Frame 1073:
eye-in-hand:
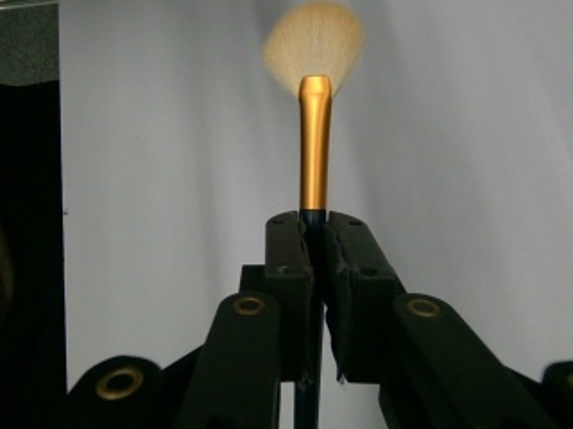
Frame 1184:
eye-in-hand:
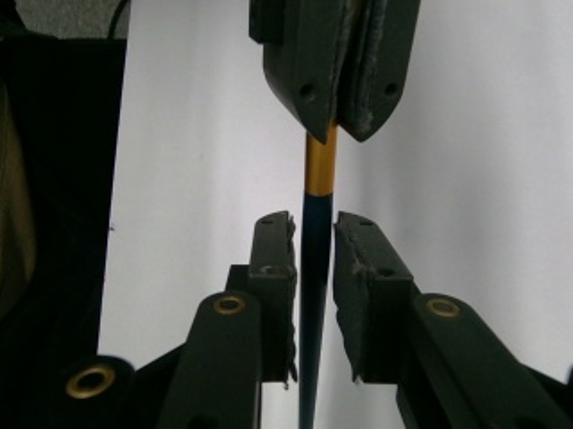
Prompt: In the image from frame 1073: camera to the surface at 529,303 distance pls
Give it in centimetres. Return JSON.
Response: {"answer_cm": 19.9}

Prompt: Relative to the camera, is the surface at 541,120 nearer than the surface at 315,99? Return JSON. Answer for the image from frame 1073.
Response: {"answer": false}

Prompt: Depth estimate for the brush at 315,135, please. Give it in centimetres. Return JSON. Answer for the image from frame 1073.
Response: {"answer_cm": 8.5}

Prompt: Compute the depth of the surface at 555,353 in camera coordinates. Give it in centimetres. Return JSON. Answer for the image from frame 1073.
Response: {"answer_cm": 19.2}

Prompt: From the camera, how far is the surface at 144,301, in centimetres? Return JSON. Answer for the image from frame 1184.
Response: {"answer_cm": 18.7}

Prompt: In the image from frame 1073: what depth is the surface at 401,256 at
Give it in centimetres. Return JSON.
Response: {"answer_cm": 20.5}

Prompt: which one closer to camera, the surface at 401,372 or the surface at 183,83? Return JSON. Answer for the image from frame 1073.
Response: {"answer": "surface at 401,372"}

